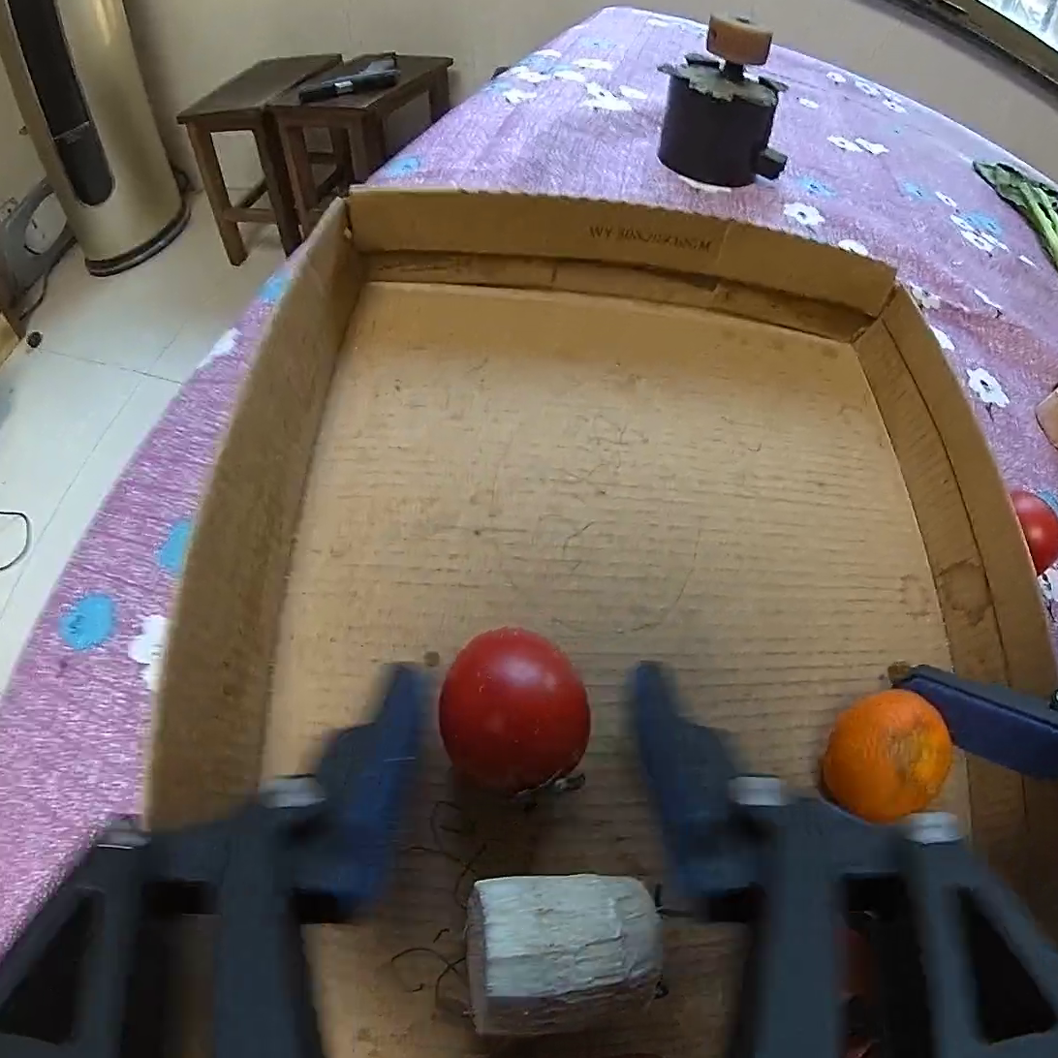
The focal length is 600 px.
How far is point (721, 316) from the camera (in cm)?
20.2
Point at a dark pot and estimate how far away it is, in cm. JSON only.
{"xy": [717, 128], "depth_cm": 23.9}
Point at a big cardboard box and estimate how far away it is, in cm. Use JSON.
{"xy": [245, 511], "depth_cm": 12.4}
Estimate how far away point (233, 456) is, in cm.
11.9
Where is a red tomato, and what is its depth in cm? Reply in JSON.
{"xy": [513, 709], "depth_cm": 10.1}
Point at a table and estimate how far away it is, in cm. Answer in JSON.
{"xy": [894, 181], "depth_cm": 30.0}
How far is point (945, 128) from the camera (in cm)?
39.5
